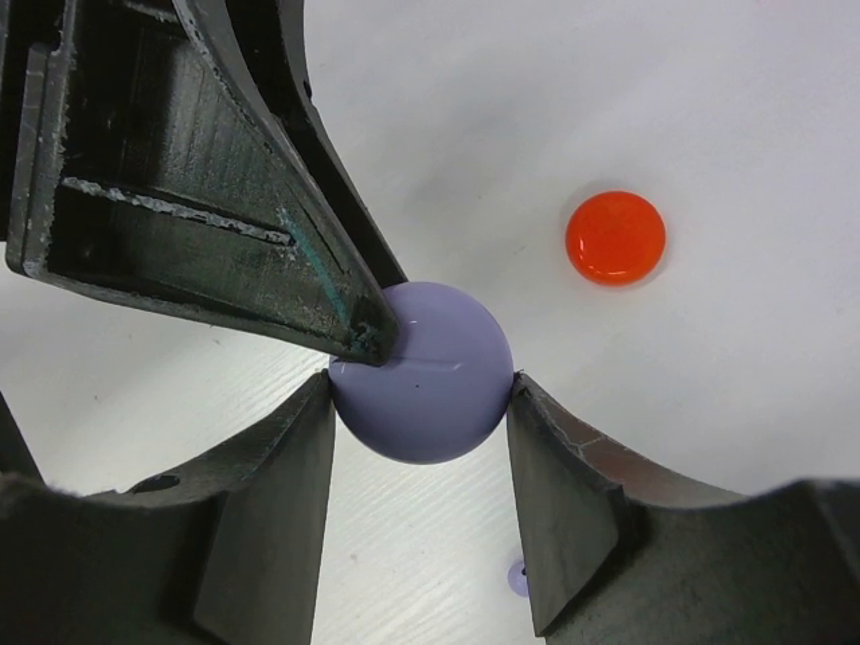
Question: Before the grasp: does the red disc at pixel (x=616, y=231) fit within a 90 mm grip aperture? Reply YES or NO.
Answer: YES.

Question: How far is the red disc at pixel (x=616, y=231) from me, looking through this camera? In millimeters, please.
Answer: 266 mm.

